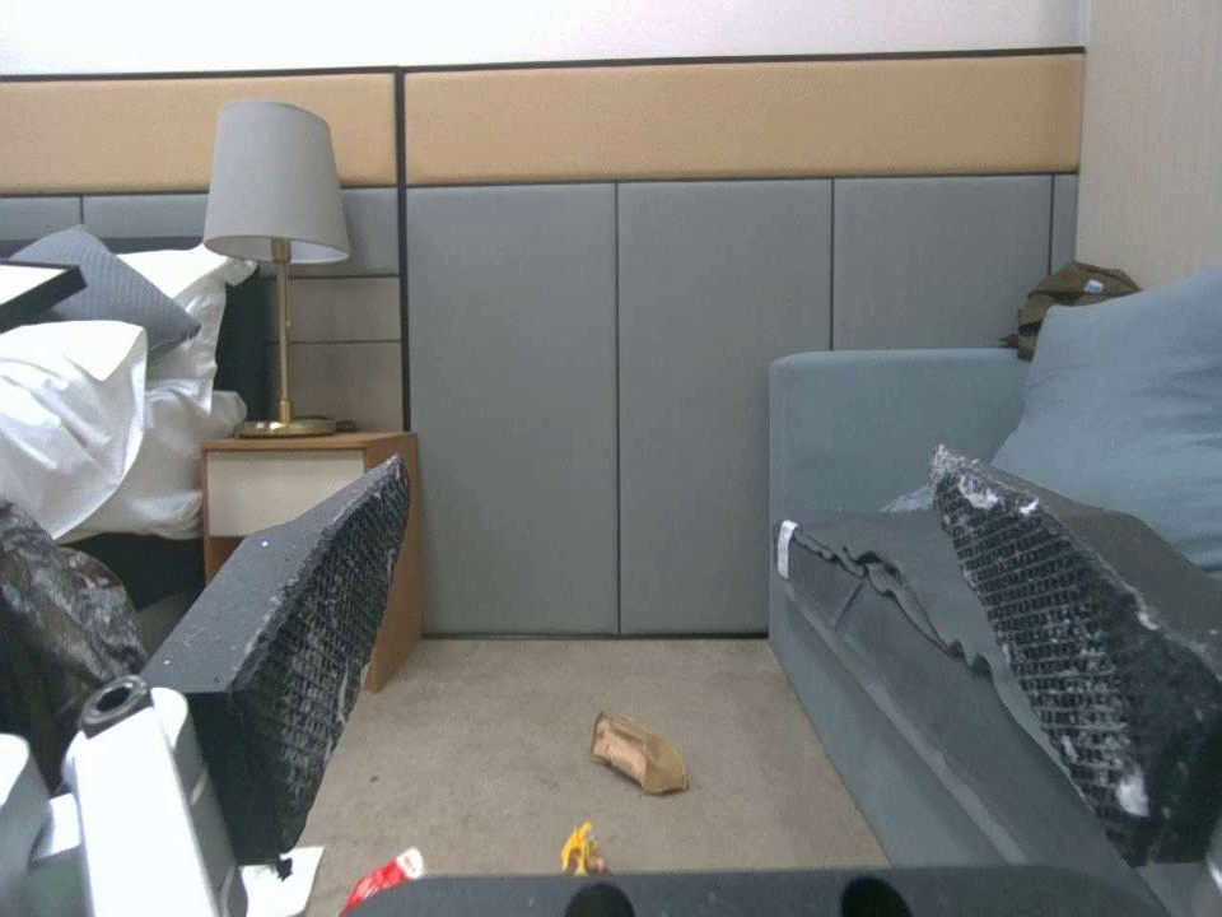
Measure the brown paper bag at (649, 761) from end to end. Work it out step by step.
Real size ≈ 16.9 cm
Edges: (594, 726), (687, 786)
Size in the image = √((687 - 594)² + (786 - 726)²) = 111 px
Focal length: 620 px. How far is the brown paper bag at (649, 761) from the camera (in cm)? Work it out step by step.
Depth = focal length × real size / size in the image = 620 × 16.9 / 111 = 94.4 cm
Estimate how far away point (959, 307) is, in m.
1.403
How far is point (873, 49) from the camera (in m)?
1.400
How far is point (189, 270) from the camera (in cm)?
134.6
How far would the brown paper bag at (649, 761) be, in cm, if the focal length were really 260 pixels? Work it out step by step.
Depth = focal length × real size / size in the image = 260 × 16.9 / 111 = 39.6 cm
